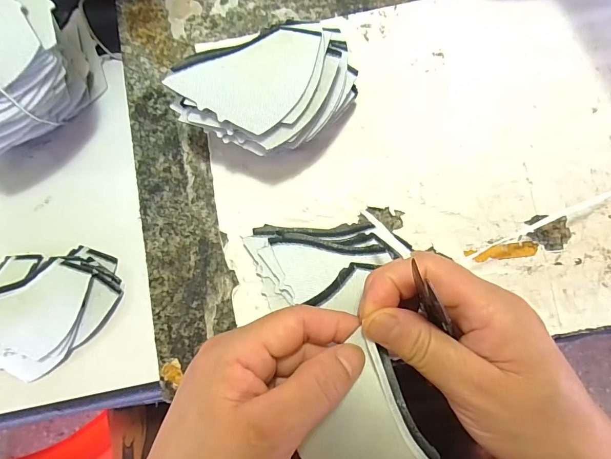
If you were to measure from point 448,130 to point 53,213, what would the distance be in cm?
31.1

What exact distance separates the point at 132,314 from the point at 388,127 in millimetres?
238

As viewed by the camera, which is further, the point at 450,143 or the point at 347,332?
the point at 450,143

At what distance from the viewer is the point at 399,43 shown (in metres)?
0.27

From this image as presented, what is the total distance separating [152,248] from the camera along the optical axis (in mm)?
262

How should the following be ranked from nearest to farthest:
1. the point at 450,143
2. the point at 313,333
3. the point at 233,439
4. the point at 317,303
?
1. the point at 233,439
2. the point at 313,333
3. the point at 317,303
4. the point at 450,143

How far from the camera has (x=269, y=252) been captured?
0.25 meters

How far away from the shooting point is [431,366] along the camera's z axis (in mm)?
176

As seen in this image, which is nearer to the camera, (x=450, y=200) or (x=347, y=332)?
(x=347, y=332)

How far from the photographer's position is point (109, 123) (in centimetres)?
30.6

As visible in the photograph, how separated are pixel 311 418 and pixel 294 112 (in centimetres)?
16.3

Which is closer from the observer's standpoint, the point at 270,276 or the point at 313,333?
the point at 313,333

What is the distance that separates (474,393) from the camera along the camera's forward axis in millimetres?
166

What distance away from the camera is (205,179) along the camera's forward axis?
26.6 cm

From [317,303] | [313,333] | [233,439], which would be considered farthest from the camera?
[317,303]

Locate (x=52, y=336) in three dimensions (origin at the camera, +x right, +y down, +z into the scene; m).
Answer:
(-0.182, 0.076, 0.267)

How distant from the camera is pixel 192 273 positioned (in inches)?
10.27

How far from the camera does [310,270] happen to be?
243 mm

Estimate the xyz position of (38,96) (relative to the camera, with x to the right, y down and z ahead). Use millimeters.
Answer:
(-176, -87, 245)

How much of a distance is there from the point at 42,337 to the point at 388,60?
12.62 inches

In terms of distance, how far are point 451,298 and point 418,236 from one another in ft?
0.29

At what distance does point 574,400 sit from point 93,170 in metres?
0.34

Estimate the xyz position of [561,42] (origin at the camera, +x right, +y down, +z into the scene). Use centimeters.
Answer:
(18.7, -13.6, 27.3)
